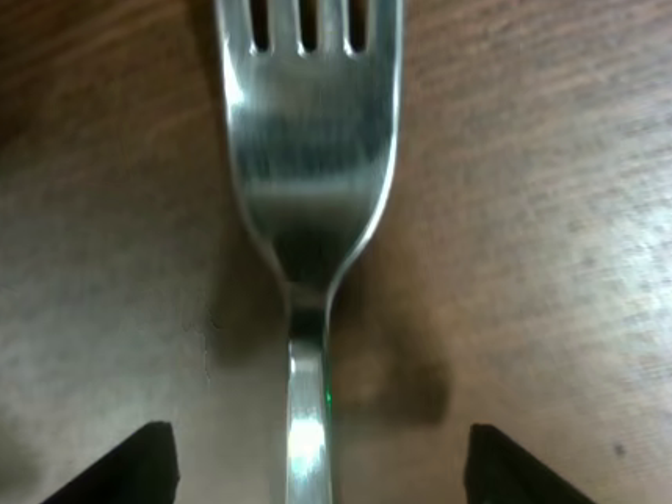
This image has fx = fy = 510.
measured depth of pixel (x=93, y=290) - 10 cm
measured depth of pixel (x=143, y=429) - 8 cm
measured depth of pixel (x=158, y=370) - 11 cm
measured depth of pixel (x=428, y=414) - 11 cm
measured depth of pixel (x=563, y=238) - 9 cm
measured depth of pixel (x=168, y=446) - 9 cm
